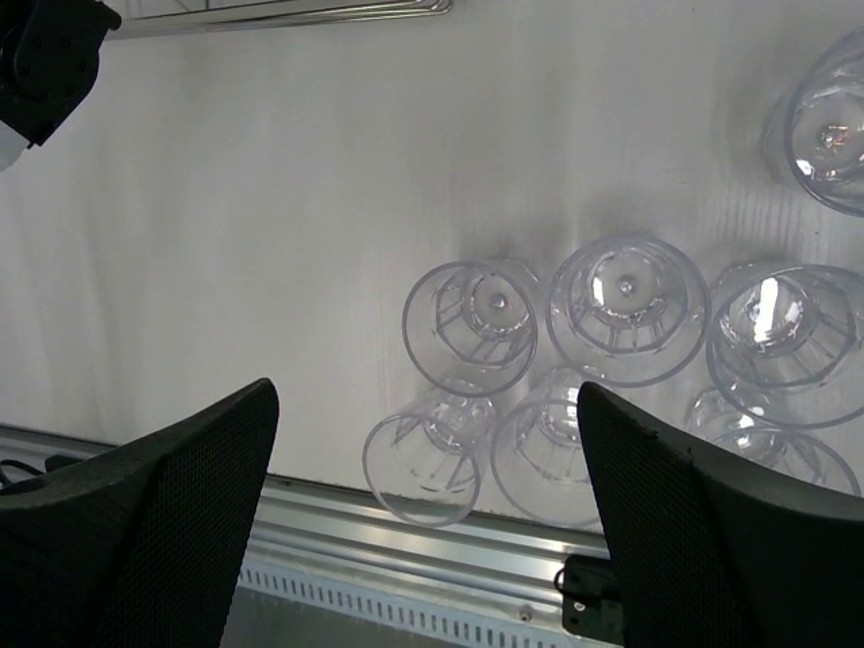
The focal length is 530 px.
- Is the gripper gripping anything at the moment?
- No, its two black fingers are spread apart with nothing held between them.
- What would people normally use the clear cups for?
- Drinking
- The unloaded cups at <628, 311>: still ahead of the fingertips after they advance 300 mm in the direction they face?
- nope
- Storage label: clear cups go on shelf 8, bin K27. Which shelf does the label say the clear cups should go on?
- The label says they should go on shelf 8.
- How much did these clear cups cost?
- Can't tell from the photo
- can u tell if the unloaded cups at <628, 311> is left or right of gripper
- I'm going with right.
